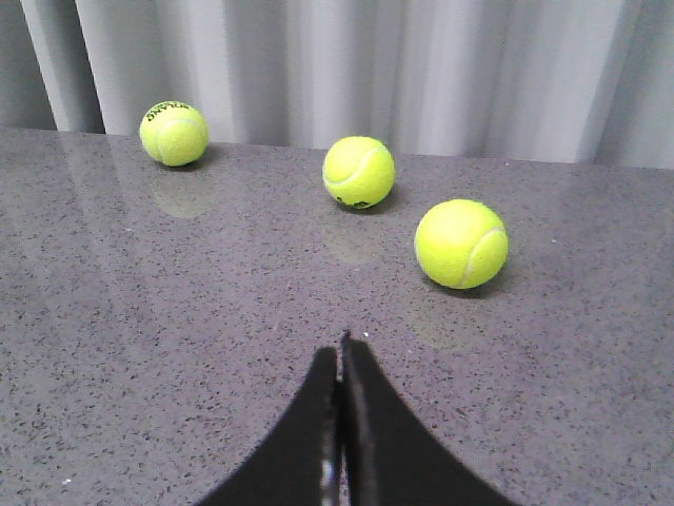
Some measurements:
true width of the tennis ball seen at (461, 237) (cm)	6
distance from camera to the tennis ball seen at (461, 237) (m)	0.36
